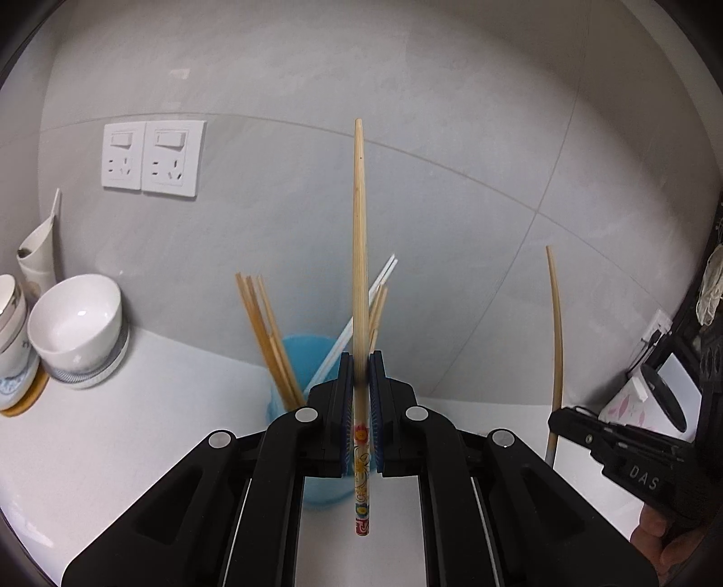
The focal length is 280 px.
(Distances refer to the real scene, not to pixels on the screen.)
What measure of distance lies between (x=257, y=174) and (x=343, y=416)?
9.92 inches

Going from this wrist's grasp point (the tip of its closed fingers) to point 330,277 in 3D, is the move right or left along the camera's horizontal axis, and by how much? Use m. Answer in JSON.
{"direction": "left", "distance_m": 0.032}

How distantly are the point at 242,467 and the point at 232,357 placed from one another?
36.3 cm

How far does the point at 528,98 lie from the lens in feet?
0.650

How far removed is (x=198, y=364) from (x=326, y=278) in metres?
0.239

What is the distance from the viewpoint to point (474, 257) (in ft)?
0.987

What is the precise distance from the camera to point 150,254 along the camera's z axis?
0.288 m

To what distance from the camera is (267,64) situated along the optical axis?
0.612 feet

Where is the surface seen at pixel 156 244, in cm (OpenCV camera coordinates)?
(-26.0, -6.5, 28.3)

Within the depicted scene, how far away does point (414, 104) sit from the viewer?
8.44 inches

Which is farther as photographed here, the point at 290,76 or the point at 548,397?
the point at 548,397

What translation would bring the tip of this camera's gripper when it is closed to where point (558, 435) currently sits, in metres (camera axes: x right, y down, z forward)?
(0.138, 0.062, 0.007)

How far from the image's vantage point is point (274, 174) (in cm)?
25.0

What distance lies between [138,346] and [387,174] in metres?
0.432

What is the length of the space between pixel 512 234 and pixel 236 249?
0.319 m

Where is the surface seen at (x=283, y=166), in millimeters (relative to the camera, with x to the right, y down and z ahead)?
(-75, -127, 246)

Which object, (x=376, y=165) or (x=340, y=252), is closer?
(x=376, y=165)

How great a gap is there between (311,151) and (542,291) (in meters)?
0.340

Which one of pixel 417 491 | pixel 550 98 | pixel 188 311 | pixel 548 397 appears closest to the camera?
pixel 550 98

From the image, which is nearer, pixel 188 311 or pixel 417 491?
pixel 417 491

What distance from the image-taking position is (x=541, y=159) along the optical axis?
234 millimetres

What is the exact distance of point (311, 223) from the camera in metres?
0.280

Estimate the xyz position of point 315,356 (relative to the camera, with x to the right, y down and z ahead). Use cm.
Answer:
(-4.9, 6.9, 30.4)

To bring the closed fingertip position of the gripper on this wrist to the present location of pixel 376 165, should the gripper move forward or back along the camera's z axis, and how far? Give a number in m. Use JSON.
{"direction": "forward", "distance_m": 0.118}

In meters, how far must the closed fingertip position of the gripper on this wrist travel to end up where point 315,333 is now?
0.233

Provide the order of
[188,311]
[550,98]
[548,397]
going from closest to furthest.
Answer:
[550,98], [188,311], [548,397]

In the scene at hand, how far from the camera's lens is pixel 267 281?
315 millimetres
